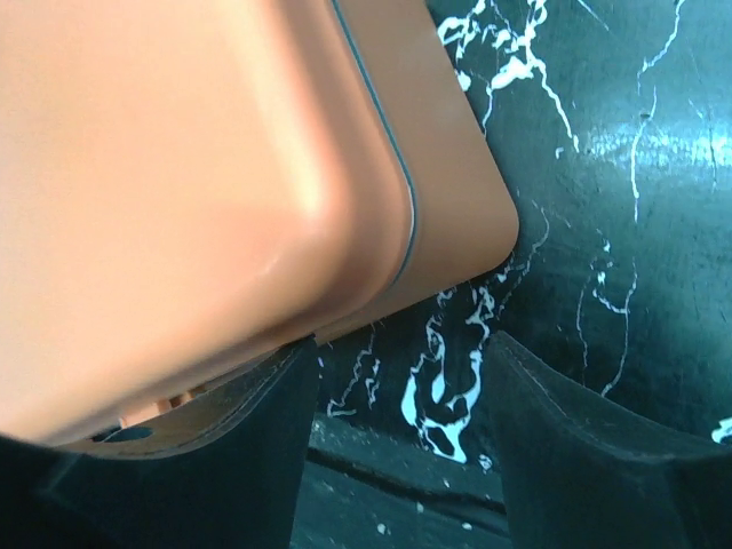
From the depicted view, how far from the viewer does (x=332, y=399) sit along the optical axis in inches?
11.28

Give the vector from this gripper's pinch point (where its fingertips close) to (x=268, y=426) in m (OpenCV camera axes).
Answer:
(-0.030, 0.009, -0.050)

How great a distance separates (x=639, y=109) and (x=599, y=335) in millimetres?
97

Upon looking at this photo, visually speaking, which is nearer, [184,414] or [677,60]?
[184,414]

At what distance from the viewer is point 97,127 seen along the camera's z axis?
128mm

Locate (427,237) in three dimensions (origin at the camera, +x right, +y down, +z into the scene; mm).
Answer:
(17, -10, 132)

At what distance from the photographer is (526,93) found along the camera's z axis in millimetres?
219

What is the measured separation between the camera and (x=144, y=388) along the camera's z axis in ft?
0.452

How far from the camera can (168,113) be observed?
0.380 feet

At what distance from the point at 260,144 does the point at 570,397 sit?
0.080 meters

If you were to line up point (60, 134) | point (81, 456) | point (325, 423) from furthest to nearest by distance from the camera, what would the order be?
point (325, 423) → point (60, 134) → point (81, 456)

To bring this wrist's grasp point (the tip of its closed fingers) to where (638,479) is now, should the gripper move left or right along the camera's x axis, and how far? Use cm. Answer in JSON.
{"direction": "right", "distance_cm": 1.9}

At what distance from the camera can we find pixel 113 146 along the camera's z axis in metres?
0.126

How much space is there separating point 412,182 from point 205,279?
0.180 feet

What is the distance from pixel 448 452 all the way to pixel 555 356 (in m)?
0.076

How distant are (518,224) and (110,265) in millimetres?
157

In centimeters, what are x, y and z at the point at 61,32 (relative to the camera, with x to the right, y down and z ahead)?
(-7.6, -6.1, 13.0)

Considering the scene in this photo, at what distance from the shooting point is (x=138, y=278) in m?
0.126

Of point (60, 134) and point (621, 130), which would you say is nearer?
point (60, 134)

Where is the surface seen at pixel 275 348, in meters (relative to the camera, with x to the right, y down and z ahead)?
(-0.024, 0.020, 0.135)

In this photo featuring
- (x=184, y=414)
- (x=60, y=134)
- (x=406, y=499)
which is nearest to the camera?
(x=184, y=414)

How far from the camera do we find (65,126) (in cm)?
13.4

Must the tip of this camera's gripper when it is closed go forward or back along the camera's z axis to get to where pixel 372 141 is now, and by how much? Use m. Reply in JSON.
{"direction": "back", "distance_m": 0.033}

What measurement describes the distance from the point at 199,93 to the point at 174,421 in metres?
0.069

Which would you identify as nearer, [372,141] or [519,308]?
[372,141]

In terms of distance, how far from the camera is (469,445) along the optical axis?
0.802ft

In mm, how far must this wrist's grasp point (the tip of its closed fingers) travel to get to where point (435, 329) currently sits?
104
